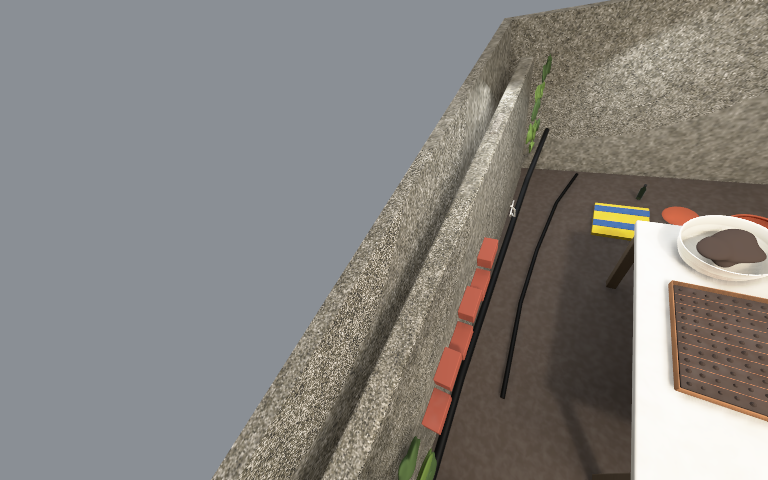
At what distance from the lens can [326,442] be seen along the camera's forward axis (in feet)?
3.888

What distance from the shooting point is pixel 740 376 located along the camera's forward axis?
1.255 metres

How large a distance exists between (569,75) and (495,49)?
0.935 m

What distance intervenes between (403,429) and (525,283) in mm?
1792

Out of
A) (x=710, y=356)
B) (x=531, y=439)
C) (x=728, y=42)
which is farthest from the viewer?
(x=728, y=42)

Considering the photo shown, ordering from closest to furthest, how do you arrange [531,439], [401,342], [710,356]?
[401,342]
[710,356]
[531,439]

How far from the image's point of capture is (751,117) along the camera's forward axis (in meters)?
2.288

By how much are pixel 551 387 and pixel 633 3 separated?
294.2 cm

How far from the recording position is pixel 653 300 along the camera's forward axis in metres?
1.560

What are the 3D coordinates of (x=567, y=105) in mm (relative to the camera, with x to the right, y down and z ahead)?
(1848, -1355, 2812)

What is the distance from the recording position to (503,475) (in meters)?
1.821

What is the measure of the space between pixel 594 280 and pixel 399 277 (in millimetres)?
2006

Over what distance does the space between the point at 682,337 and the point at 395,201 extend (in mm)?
1591

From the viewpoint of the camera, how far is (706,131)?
8.144 feet

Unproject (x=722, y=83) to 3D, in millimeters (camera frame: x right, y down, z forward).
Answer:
(2687, -1242, 2216)

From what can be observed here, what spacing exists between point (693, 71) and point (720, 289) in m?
1.919

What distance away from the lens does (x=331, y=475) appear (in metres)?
0.952

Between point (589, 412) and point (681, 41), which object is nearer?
point (589, 412)

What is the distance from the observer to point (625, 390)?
1.927 metres

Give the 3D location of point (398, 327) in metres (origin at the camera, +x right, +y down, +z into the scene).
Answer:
(0.064, 0.383, 1.223)

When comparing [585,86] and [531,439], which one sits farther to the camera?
[585,86]

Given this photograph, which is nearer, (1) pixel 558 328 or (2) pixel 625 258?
(2) pixel 625 258

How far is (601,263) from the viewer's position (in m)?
2.523
